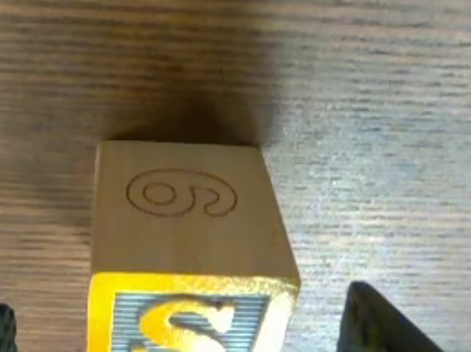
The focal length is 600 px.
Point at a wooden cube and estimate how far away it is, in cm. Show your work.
Pixel: (194, 267)
Opposite edges: (91, 266), (297, 275)
Size in the image = sqrt((297 - 91)**2 + (275 - 266)**2) = 206 px
True size ~ 3.1 cm
Distance from the camera = focal length * true size / size in the image = 600 * 3.1 / 206 = 9.0 cm
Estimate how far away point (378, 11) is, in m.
0.095
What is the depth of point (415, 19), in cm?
9.6
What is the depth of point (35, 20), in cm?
9.4
